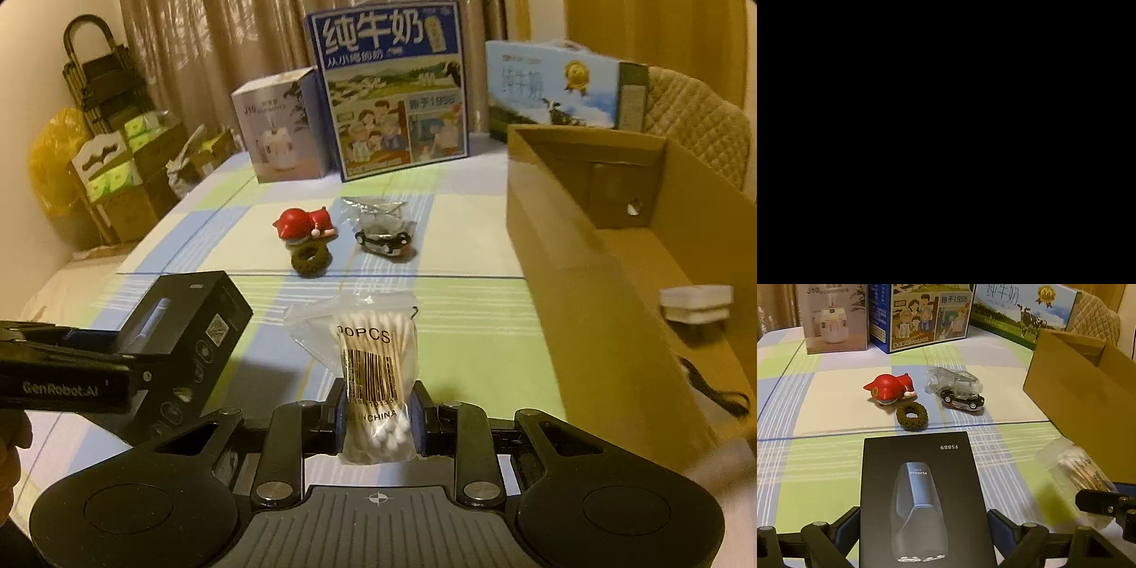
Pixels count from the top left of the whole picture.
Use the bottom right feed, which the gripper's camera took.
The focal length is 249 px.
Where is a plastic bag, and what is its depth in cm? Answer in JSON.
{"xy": [959, 392], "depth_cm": 34.7}
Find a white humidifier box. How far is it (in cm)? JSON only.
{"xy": [833, 312], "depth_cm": 39.5}
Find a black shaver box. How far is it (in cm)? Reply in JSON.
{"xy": [924, 501], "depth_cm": 13.3}
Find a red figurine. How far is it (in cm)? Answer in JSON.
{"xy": [891, 392], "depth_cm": 33.4}
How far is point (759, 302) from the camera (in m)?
1.011
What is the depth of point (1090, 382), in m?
0.274
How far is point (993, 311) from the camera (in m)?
0.576
